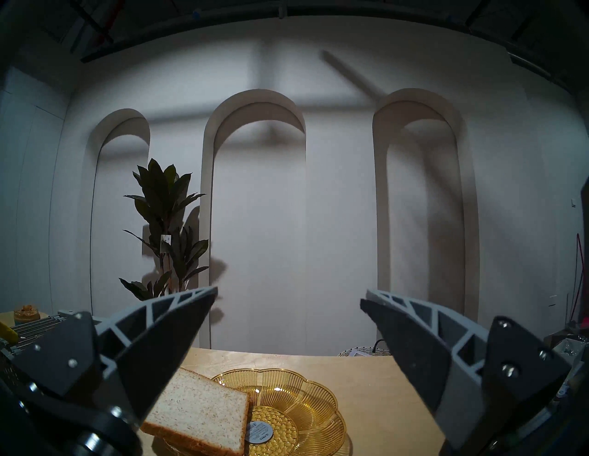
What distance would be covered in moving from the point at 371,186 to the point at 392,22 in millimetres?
1607

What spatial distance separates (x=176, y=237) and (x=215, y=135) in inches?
37.09

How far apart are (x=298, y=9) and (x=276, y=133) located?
1.192 meters

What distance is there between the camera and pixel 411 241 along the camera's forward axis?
1.701 m

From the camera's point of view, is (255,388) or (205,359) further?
(205,359)

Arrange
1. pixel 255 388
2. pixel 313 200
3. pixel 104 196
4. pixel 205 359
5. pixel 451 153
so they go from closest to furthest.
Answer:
pixel 255 388
pixel 205 359
pixel 313 200
pixel 451 153
pixel 104 196

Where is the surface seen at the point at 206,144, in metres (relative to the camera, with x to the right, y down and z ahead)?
(-0.678, -0.670, 1.726)

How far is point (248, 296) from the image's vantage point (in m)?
1.771

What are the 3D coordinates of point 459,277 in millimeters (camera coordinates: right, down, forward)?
(1347, 394, 1644)

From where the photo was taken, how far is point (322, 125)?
1625 millimetres

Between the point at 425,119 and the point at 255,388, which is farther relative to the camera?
the point at 425,119

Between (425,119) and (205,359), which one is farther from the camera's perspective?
(425,119)

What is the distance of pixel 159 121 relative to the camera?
1725 mm

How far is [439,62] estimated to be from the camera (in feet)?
5.238

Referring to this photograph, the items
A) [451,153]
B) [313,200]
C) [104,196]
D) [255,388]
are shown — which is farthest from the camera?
[104,196]

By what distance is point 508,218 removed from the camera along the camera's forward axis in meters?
1.458

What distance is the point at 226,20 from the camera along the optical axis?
5.854 ft

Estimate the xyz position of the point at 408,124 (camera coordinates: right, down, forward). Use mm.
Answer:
(981, -875, 1771)

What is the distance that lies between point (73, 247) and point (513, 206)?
3754 millimetres

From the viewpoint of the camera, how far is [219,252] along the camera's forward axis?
181.4 cm

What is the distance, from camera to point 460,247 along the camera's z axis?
166.1cm

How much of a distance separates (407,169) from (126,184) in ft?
8.097

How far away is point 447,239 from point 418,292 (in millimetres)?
485
